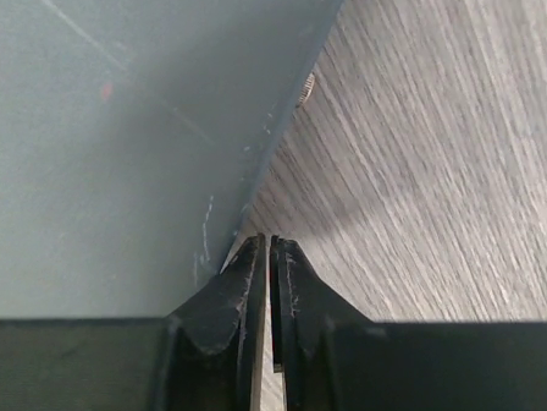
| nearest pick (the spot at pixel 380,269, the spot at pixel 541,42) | The spot at pixel 541,42. |
